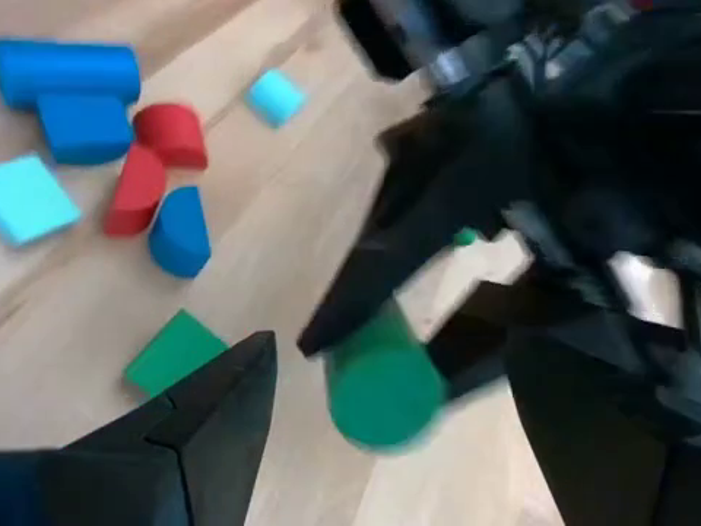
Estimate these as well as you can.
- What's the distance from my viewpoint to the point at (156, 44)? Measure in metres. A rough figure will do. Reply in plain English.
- 0.30m or so.
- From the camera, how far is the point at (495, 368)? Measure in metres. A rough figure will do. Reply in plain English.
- Approximately 0.15m.
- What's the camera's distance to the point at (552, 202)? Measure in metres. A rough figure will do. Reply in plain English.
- Approximately 0.14m.
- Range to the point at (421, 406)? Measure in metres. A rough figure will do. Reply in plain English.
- The point at (421, 406) sits about 0.13m away.
